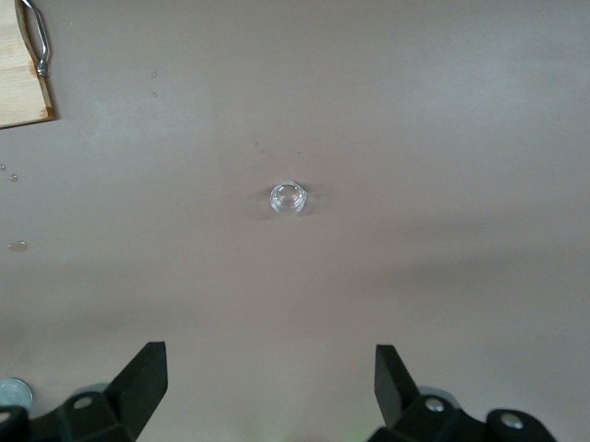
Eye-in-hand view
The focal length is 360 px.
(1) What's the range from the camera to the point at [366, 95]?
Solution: 0.534 m
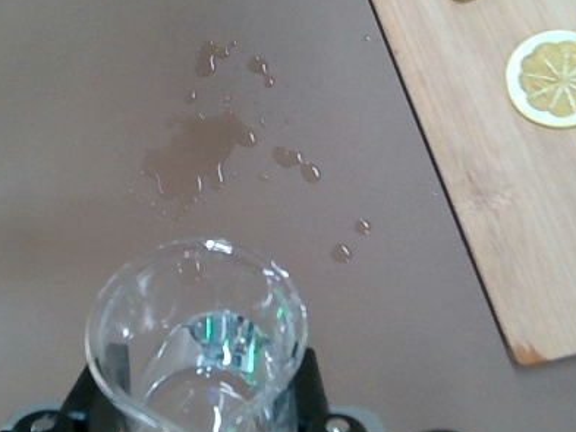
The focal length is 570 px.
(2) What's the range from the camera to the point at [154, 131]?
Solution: 0.427 m
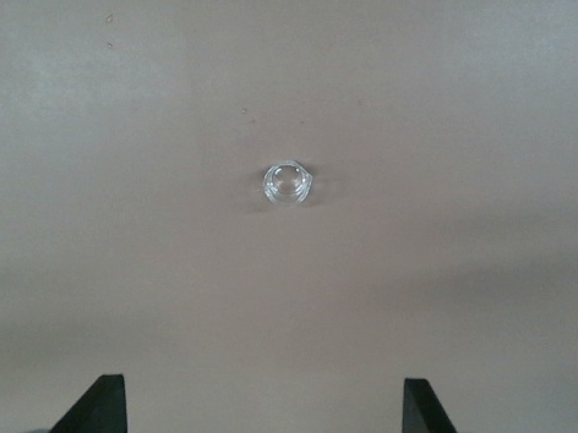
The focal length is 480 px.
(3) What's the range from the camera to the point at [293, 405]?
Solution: 0.619 m
